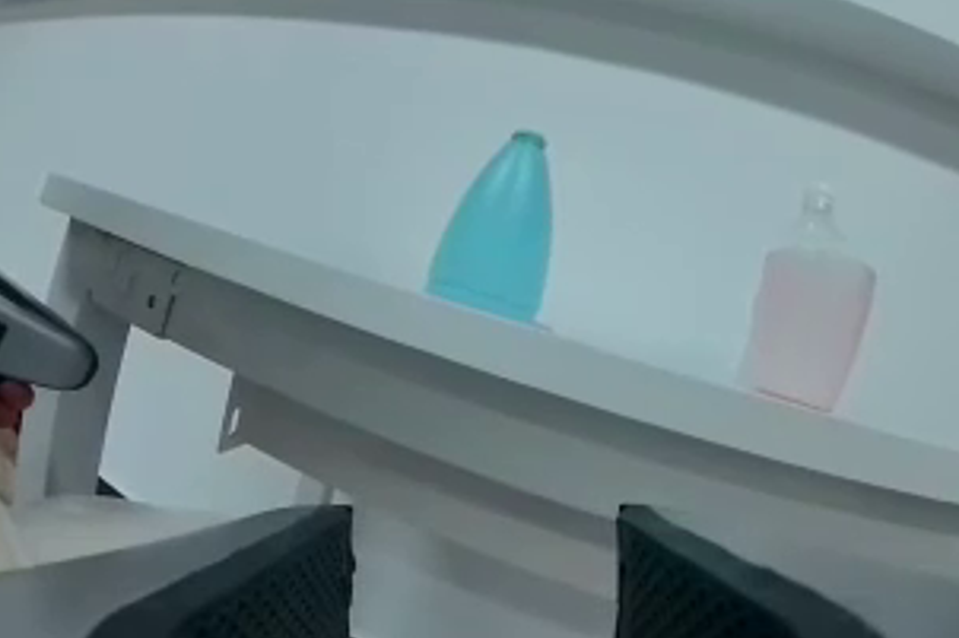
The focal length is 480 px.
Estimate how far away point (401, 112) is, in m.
0.956
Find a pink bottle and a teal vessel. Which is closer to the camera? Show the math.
Pink bottle: at (811, 303), depth ~ 27.4 cm
Teal vessel: at (496, 230), depth ~ 31.6 cm
Depths: 27.4 < 31.6
Closer: pink bottle
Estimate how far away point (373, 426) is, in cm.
23.0
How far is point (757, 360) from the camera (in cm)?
29.6
